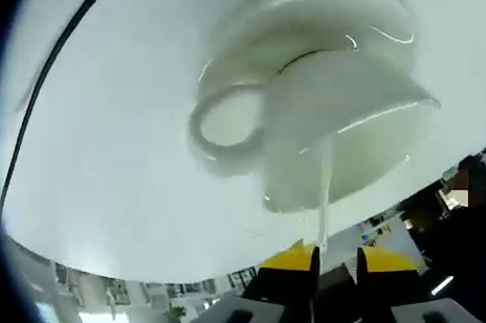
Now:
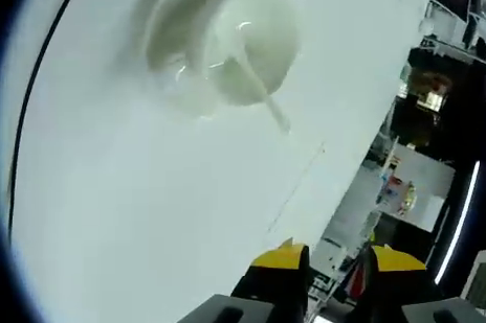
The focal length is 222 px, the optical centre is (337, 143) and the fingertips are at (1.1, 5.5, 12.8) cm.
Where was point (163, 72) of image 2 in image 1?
[219, 89]
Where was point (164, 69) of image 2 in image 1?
[222, 87]
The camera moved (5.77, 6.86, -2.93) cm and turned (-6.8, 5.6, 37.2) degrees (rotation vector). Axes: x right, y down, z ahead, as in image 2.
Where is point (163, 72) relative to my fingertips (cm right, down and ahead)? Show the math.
Match in image 1: (219, 89)
Lens distortion: too large to triangulate
Estimated depth ~ 13.8 cm
Right of the camera ~ -14.8 cm
Down from the camera ~ -6.1 cm
Offset = (right, down, depth) - fingertips = (-14.8, -6.1, 13.8) - (1.1, 5.5, 12.8) = (-15.9, -11.6, 1.0) cm
Between the fingers? no
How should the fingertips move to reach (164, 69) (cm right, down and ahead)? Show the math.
Match in image 1: (222, 87)
Lens distortion: too large to triangulate
Estimated depth ~ 13.7 cm
Right of the camera ~ -14.6 cm
Down from the camera ~ -6.3 cm
Offset = (right, down, depth) - fingertips = (-14.6, -6.3, 13.7) - (1.1, 5.5, 12.8) = (-15.7, -11.8, 0.9) cm
Between the fingers? no
